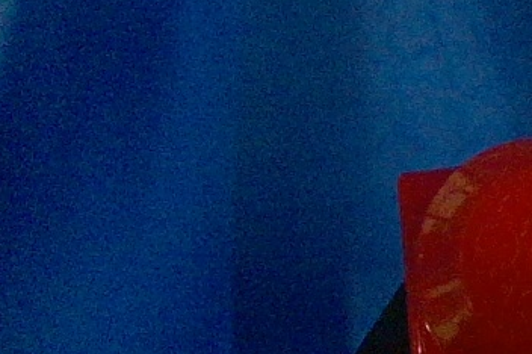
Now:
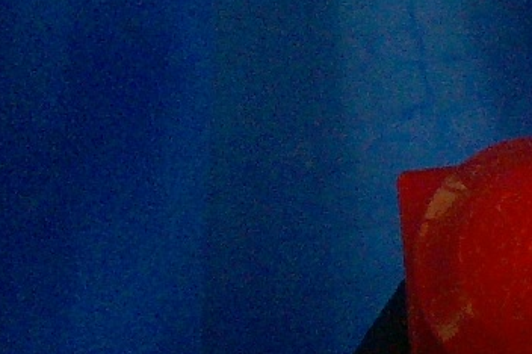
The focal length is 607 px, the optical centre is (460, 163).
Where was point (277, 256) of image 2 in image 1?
[298, 177]
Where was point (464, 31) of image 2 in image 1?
out of view
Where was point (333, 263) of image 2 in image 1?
[349, 186]
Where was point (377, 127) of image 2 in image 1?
[391, 67]
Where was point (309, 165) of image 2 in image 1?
[327, 98]
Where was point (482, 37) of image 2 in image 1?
out of view
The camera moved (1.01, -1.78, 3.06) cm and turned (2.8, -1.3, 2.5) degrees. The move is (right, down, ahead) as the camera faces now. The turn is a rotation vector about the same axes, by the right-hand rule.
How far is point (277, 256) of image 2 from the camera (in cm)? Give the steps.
Same point in image 1: (298, 177)
Lens distortion: small
Corrected for the turn = (298, 177) rotated by (-2.8, 1.3, -2.5) degrees = (314, 213)
Disparity in y = 213 − 256 = -43 px
Pixels from centre = 213 − 163 = 50 px
Depth = (focal length × move down − pixels from centre × move ahead) / disparity = (607 × (-1.78) − 50 × 3.06) / (-43) = (-1080.46 − 153) / (-43) = -1233.46 / (-43) = 28.7 cm
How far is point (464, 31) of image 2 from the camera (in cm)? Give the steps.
Same point in image 1: out of view, so can't triangulate
Depth by eye ≈ 35.5 cm
